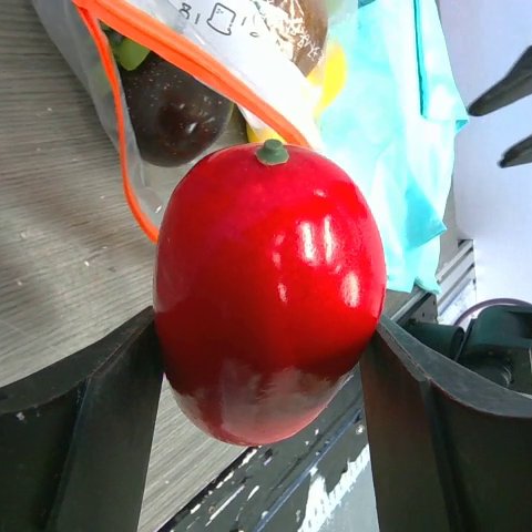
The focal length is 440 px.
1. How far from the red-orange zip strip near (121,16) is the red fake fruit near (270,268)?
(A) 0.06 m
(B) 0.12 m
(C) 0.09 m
C
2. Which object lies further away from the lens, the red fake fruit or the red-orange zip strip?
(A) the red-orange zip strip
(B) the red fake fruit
A
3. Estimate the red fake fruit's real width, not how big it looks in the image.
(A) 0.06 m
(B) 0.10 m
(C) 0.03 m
A
